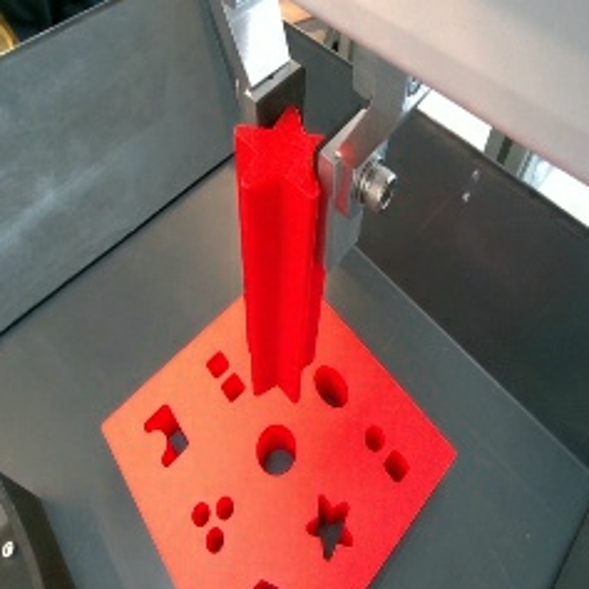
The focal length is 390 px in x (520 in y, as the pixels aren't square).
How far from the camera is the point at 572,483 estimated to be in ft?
1.248

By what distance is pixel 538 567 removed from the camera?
13.70 inches

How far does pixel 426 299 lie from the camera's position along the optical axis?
463mm

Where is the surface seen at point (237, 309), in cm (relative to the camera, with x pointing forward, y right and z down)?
(41.1, -6.1, 1.2)

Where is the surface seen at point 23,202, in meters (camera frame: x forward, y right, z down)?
(0.461, -0.331, -0.084)

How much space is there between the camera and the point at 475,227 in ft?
1.295

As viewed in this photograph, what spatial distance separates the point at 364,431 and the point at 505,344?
0.576ft

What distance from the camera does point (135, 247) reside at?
20.34 inches

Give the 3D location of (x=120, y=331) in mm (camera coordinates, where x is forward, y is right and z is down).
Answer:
(457, -209, 34)

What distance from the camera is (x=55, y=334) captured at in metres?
0.455

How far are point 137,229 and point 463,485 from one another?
0.460 metres

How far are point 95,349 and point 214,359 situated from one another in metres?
0.163

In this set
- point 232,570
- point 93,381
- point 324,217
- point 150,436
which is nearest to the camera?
point 324,217

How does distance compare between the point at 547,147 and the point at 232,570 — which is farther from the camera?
the point at 232,570

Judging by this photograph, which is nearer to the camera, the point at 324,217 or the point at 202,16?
the point at 324,217

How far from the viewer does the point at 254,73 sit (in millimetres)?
125

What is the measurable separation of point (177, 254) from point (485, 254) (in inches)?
14.44

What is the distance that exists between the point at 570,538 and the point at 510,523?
5.2 cm

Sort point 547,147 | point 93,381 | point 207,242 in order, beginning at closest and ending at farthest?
point 547,147 → point 93,381 → point 207,242

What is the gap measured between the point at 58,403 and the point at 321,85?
0.412 m

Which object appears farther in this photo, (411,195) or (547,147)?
(411,195)

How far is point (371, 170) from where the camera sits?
0.115 m

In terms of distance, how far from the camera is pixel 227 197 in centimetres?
55.9
